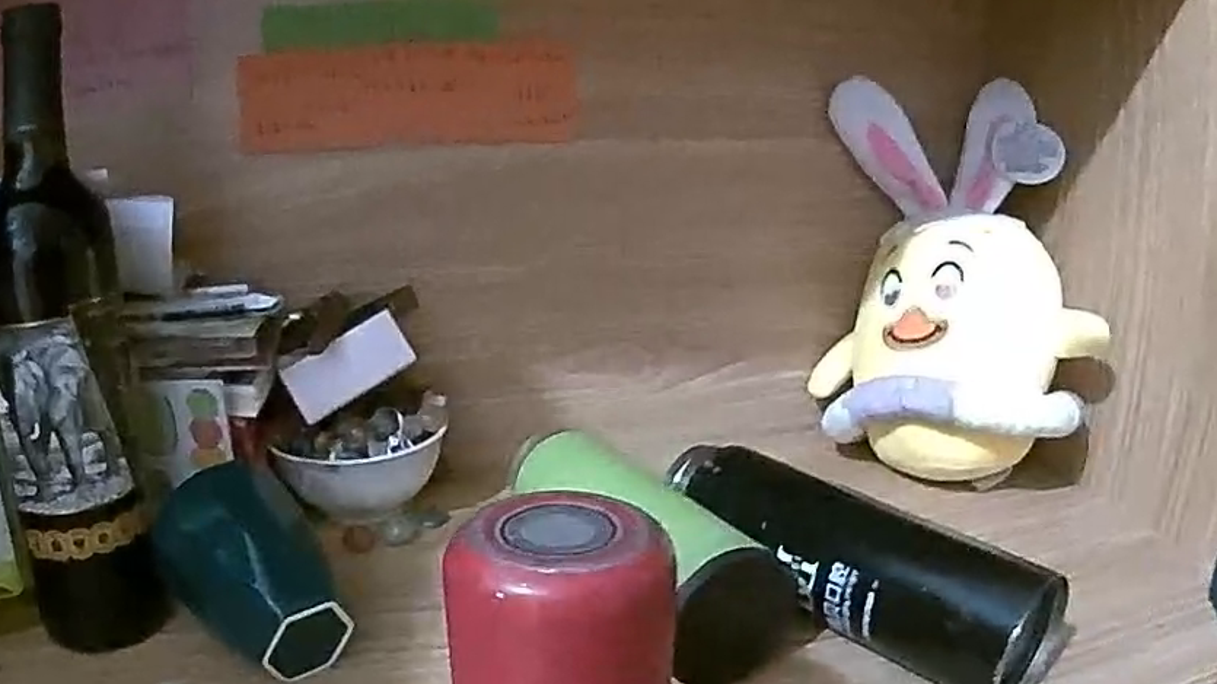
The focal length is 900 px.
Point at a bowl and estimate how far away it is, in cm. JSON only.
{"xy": [359, 467], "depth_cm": 47.6}
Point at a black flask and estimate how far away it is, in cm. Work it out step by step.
Location: (872, 578)
Edges: (834, 633), (886, 505)
Apparent span = sqrt((886 - 834)**2 + (633 - 505)**2) = 138 px
Physical span ~ 6.2 cm
Depth = focal length * physical span / apparent span = 900 * 6.2 / 138 = 40.4 cm
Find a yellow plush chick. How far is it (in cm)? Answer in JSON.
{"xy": [962, 344], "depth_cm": 51.6}
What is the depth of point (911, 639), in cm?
35.7
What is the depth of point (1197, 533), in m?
0.459
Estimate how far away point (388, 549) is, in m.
0.493
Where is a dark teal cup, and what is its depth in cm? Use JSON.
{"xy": [252, 578], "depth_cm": 35.8}
